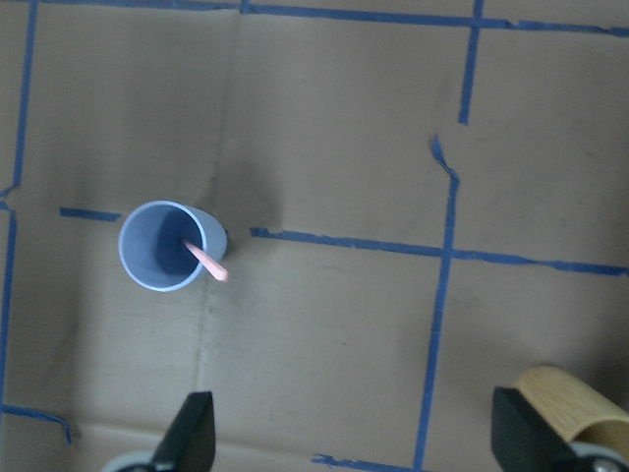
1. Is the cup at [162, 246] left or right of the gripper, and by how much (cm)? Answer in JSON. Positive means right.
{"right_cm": -16.9}
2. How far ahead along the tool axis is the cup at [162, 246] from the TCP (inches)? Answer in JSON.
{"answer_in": 11.9}
